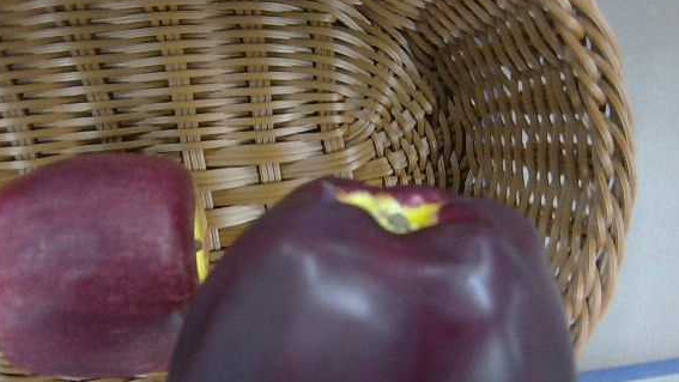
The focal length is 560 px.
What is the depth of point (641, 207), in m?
0.278
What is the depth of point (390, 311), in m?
0.121
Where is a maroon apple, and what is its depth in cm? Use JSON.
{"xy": [90, 240], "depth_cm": 16.6}
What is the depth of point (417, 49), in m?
0.236
